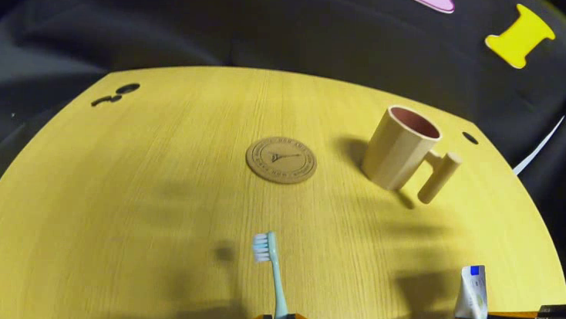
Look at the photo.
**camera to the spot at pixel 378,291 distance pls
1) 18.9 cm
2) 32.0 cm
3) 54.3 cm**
1)

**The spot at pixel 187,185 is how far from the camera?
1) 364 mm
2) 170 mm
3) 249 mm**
3)

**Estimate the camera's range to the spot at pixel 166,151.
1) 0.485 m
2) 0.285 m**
2)

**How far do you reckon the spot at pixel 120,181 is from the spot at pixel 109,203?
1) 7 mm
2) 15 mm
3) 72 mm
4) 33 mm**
4)

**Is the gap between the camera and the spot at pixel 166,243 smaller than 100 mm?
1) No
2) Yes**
1)

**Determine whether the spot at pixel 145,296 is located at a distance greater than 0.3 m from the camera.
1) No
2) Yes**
1)

